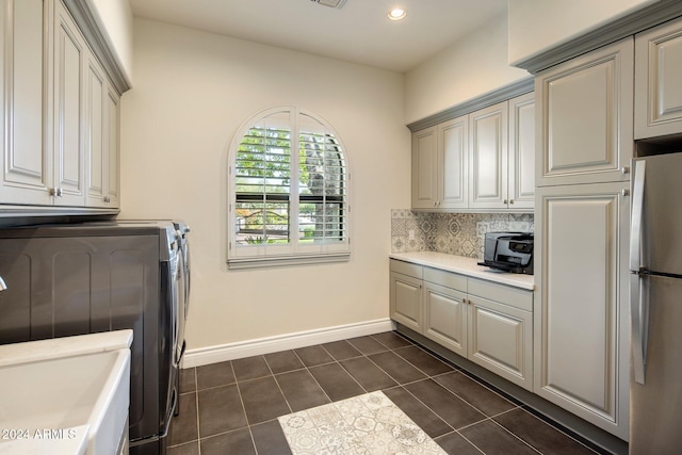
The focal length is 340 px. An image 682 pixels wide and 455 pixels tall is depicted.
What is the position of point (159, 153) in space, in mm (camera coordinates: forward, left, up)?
(2764, 1475, 597)

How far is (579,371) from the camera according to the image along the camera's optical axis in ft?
6.35

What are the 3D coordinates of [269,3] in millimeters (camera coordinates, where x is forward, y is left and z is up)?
(2508, 530, 1648)

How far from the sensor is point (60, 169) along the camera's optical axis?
4.71 feet

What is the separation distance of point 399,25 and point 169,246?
2.48 metres

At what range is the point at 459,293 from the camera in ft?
9.14

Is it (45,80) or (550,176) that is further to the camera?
(550,176)

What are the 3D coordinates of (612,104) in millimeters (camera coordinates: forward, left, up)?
(1786, -1423, 643)

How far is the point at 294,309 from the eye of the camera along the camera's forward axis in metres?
3.29

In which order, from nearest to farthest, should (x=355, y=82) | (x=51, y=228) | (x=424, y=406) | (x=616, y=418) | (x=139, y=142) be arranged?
1. (x=51, y=228)
2. (x=616, y=418)
3. (x=424, y=406)
4. (x=139, y=142)
5. (x=355, y=82)

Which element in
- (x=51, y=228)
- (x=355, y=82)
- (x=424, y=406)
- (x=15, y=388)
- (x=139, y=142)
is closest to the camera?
(x=15, y=388)

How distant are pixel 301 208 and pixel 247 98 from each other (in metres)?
1.09

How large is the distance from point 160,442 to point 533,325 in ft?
7.19

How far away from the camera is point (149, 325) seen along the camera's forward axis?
5.08 feet

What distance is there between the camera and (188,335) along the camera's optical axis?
2.89 metres

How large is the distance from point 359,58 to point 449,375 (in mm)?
3025

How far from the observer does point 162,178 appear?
9.11ft

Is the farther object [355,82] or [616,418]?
[355,82]

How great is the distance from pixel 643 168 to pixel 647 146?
1.29 ft

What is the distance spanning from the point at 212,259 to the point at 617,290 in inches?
111

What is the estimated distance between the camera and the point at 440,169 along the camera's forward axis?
339 centimetres

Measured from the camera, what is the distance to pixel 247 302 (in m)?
3.09

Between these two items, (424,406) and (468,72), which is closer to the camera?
(424,406)
